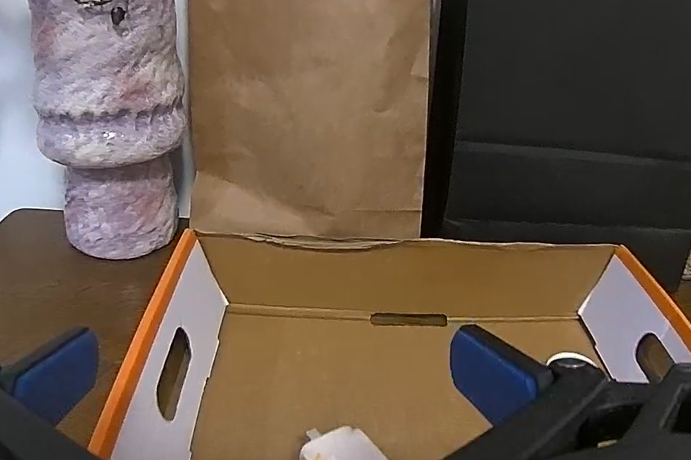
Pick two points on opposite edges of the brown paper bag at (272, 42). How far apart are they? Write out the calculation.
Physical span ≈ 20.5 cm
Edge pixels: (189, 40), (428, 48)
Span in the image = √((428 − 189)² + (48 − 40)²) = 239 px
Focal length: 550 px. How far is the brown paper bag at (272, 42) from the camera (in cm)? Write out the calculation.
Depth = focal length × physical span / span in the image = 550 × 20.5 / 239 = 47.2 cm
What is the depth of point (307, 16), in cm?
43.2
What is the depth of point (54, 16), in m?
0.38
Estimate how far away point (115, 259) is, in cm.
48.2
